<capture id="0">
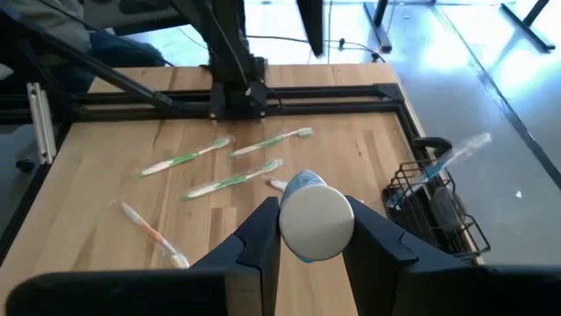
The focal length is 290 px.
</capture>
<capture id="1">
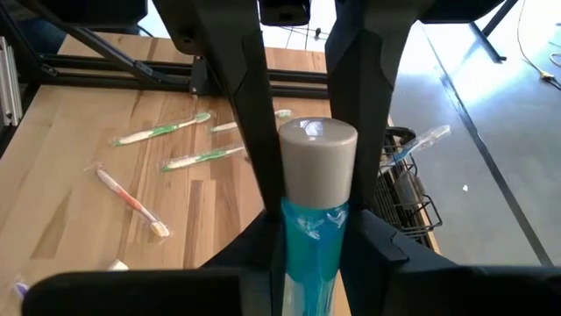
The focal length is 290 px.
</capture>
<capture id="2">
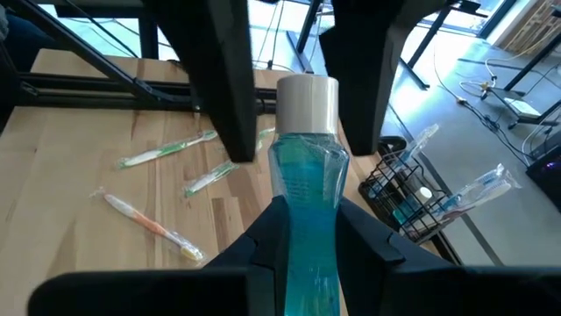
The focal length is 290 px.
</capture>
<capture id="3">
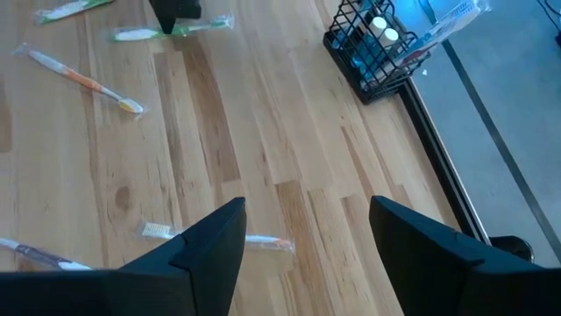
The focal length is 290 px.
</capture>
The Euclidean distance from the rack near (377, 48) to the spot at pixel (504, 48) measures 2226 mm.
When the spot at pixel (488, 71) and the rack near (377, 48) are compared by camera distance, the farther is the spot at pixel (488, 71).
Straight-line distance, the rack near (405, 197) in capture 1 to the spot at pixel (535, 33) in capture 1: 3750 mm.
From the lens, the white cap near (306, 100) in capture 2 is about 96 mm away.
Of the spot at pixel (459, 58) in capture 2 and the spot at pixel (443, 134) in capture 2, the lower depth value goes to the spot at pixel (443, 134) in capture 2.
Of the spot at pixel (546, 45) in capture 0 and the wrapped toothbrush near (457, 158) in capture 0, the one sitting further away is the spot at pixel (546, 45) in capture 0.
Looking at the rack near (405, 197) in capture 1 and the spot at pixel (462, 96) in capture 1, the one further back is the spot at pixel (462, 96) in capture 1.
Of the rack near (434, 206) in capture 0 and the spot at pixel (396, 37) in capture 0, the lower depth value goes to the rack near (434, 206) in capture 0.
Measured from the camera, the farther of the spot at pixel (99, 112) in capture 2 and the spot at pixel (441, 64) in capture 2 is the spot at pixel (441, 64) in capture 2.
